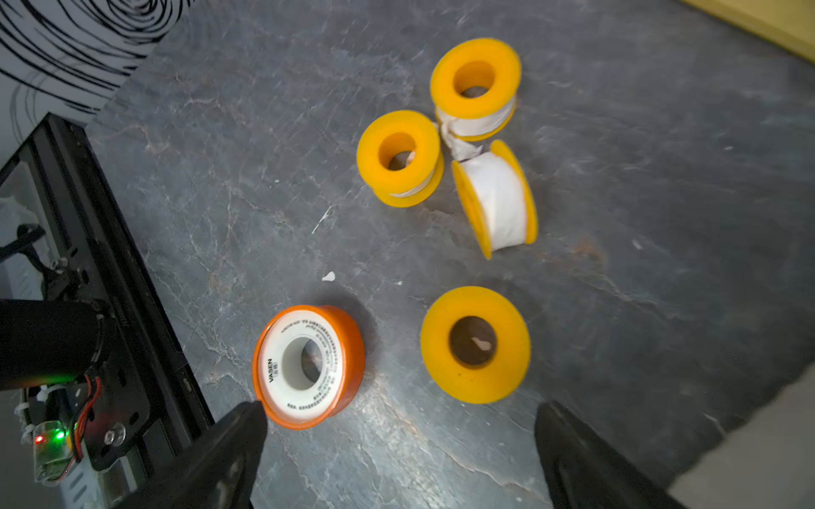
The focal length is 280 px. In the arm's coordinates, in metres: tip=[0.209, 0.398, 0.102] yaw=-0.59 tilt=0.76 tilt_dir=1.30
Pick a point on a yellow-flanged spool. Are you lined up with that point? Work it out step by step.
Yellow-flanged spool: at (485, 211)
Spot straight below the gripper: (434, 383)
Gap right in the picture ≈ 0.033 m
Gap up in the picture ≈ 0.081 m
Picture right, in the arm's axes = (cos(yaw), sin(yaw)) = (cos(-0.59), sin(-0.59)) = (0.831, -0.556)
Picture up, in the arm's axes = (-sin(yaw), cos(yaw)) = (0.556, 0.831)
Move = gap right × picture right + gap up × picture up = 0.033 × (0.831, -0.556) + 0.081 × (0.556, 0.831) = (0.072, 0.049) m
Target = tip + move = (0.209, 0.398) + (0.072, 0.049) = (0.281, 0.447) m
Length of the move = √(0.072² + 0.049²) = 0.087 m
Lined up (within 0.02 m)? 0.087 ≥ 0.02, so no
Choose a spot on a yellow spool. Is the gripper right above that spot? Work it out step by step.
Yellow spool: at (488, 382)
Spot straight below the gripper: (434, 383)
Gap right in the picture ≈ 0.028 m
Gap up in the picture ≈ 0.001 m
Picture right, in the arm's axes = (cos(yaw), sin(yaw)) = (cos(-0.59), sin(-0.59)) = (0.831, -0.556)
Picture up, in the arm's axes = (-sin(yaw), cos(yaw)) = (0.556, 0.831)
Move = gap right × picture right + gap up × picture up = 0.028 × (0.831, -0.556) + 0.001 × (0.556, 0.831) = (0.024, -0.015) m
Target = tip + move = (0.209, 0.398) + (0.024, -0.015) = (0.233, 0.383) m
Length of the move = √(0.024² + (-0.015)²) = 0.028 m
Lined up (within 0.02 m)? 0.028 ≥ 0.02, so no
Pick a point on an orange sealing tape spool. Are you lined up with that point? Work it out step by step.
Orange sealing tape spool: at (301, 401)
Spot straight below the gripper: (434, 383)
Gap right in the picture ≈ -0.085 m
Gap up in the picture ≈ -0.015 m
Picture right, in the arm's axes = (cos(yaw), sin(yaw)) = (cos(-0.59), sin(-0.59)) = (0.831, -0.556)
Picture up, in the arm's axes = (-sin(yaw), cos(yaw)) = (0.556, 0.831)
Move = gap right × picture right + gap up × picture up = -0.085 × (0.831, -0.556) + (-0.015) × (0.556, 0.831) = (-0.079, 0.035) m
Target = tip + move = (0.209, 0.398) + (-0.079, 0.035) = (0.130, 0.433) m
Length of the move = √((-0.079)² + 0.035²) = 0.086 m
Lined up (within 0.02 m)? 0.086 ≥ 0.02, so no
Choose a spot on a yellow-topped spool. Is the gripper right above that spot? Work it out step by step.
Yellow-topped spool: at (482, 62)
Spot straight below the gripper: (434, 383)
Gap right in the picture ≈ 0.038 m
Gap up in the picture ≈ 0.190 m
Picture right, in the arm's axes = (cos(yaw), sin(yaw)) = (cos(-0.59), sin(-0.59)) = (0.831, -0.556)
Picture up, in the arm's axes = (-sin(yaw), cos(yaw)) = (0.556, 0.831)
Move = gap right × picture right + gap up × picture up = 0.038 × (0.831, -0.556) + 0.190 × (0.556, 0.831) = (0.137, 0.137) m
Target = tip + move = (0.209, 0.398) + (0.137, 0.137) = (0.346, 0.535) m
Length of the move = √(0.137² + 0.137²) = 0.194 m
Lined up (within 0.02 m)? 0.194 ≥ 0.02, so no
